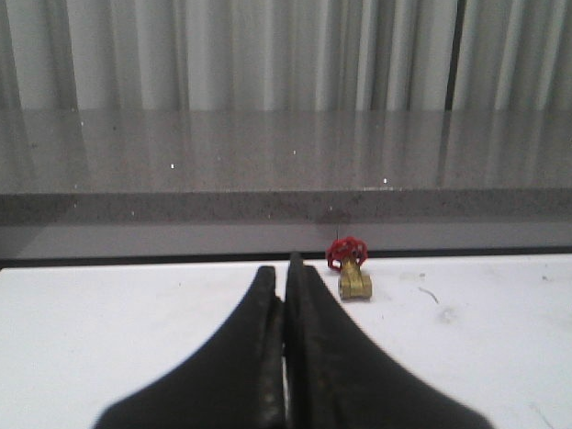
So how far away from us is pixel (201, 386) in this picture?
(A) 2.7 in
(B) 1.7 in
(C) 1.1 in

A

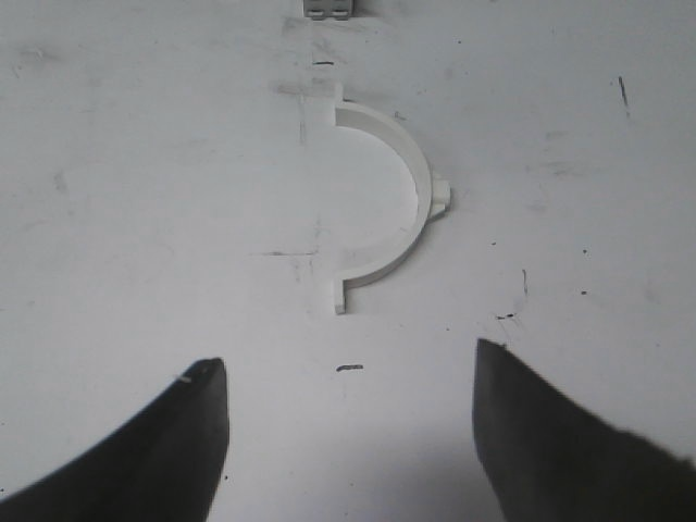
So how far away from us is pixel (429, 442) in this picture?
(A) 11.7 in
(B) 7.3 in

A

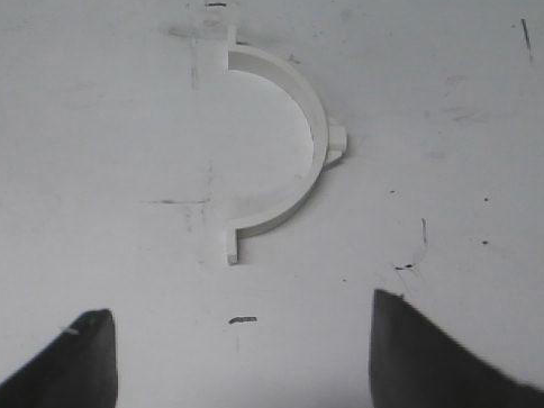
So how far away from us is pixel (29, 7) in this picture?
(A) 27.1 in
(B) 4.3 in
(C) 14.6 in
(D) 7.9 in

C

